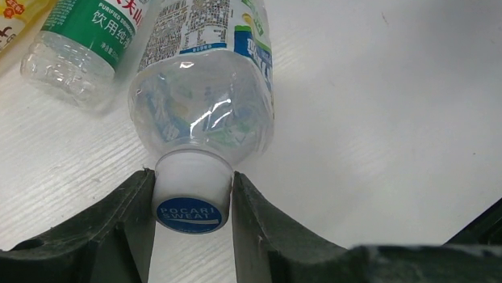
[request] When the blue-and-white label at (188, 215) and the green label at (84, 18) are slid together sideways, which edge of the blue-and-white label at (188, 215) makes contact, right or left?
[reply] Left.
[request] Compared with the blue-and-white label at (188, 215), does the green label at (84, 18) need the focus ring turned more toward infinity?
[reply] Yes.
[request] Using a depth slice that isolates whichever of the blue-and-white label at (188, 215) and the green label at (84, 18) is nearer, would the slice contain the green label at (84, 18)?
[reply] No.
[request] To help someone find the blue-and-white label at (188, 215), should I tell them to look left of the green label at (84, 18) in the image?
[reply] No.
